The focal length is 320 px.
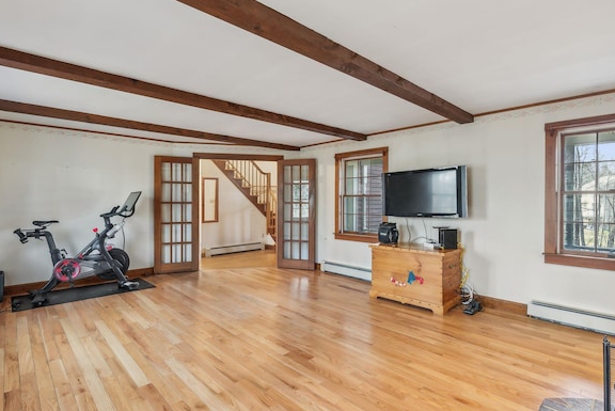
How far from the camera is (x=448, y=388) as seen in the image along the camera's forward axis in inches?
90.5

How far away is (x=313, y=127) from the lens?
4.56 metres

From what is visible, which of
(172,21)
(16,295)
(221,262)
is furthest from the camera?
(221,262)

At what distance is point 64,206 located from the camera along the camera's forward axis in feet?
15.9

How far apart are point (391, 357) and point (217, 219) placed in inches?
247

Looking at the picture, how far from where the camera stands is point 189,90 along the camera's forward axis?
3.23 m

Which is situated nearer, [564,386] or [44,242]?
[564,386]

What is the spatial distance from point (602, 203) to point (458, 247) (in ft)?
4.88

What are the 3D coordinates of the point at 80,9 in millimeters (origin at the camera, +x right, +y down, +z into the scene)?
(-1313, -1136, 1825)

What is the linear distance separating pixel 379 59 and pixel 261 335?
2.69 meters

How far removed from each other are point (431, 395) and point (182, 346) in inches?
82.4

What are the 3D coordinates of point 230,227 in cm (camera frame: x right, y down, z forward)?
(-204, 59, 840)

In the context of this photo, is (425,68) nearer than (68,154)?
Yes

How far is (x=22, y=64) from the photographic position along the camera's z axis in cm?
238

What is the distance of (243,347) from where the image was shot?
9.41ft

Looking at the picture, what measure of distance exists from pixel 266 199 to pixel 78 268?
17.0 ft

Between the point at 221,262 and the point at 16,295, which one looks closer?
the point at 16,295

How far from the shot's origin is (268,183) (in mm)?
9079

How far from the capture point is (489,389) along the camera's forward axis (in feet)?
7.53

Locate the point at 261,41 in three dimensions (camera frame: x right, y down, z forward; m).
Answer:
(-0.32, -1.14, 2.23)

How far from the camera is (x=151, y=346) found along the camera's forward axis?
286cm

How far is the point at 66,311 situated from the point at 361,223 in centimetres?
436

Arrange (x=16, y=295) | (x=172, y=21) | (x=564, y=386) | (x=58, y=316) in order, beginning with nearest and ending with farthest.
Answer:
1. (x=172, y=21)
2. (x=564, y=386)
3. (x=58, y=316)
4. (x=16, y=295)
